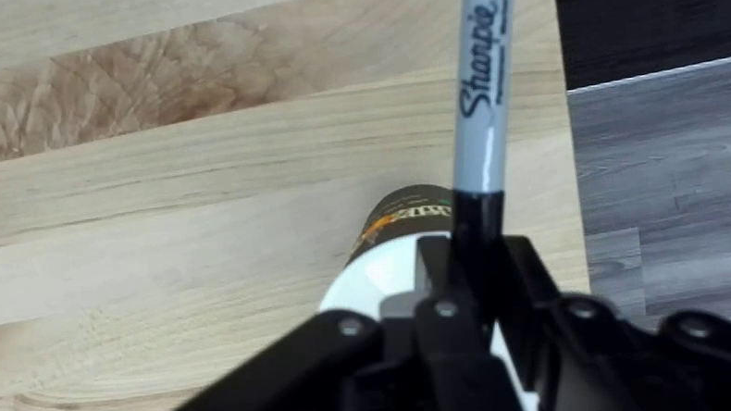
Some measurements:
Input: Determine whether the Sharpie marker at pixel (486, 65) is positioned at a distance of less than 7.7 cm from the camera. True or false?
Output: False
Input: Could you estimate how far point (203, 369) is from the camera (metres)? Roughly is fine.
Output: That's 0.36 m.
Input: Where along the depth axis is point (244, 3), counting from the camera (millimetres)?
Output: Looks like 306 mm.
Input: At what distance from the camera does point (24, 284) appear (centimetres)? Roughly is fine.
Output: It's about 35 cm away.
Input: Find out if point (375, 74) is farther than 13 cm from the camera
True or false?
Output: True
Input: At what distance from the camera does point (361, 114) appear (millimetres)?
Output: Close to 319 mm.
